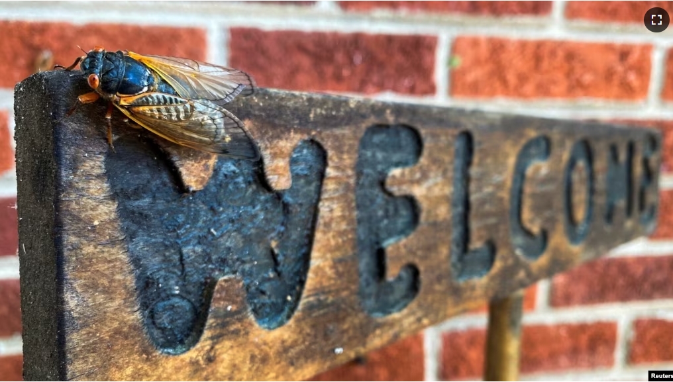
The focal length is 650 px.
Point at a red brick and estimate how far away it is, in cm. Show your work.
Pixel: (336, 60)
Edges: (229, 52), (433, 67)
Apparent size = √((433 - 229)² + (67 - 52)²) = 205 px
Physical size ≈ 19.5 cm
Distance from the camera = focal length · physical size / apparent size = 650 · 19.5 / 205 = 61.8 cm
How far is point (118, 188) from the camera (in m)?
0.318
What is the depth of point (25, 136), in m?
0.316
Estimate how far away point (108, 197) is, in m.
0.315
